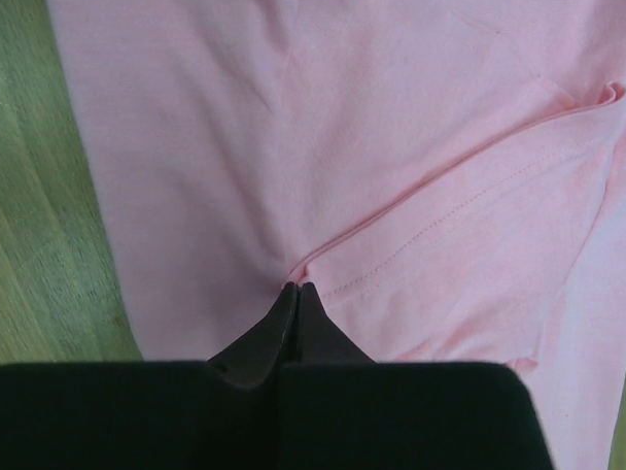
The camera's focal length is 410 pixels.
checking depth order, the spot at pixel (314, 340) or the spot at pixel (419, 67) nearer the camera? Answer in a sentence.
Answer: It looks like the spot at pixel (314, 340) is nearer.
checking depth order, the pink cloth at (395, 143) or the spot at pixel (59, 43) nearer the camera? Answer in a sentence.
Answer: It looks like the spot at pixel (59, 43) is nearer.
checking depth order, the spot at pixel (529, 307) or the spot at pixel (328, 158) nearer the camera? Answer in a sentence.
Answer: It looks like the spot at pixel (328, 158) is nearer.
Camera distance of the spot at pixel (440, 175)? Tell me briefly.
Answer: Maybe 0.164 m.
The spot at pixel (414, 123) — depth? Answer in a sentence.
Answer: The camera is 0.154 m from the spot at pixel (414, 123).
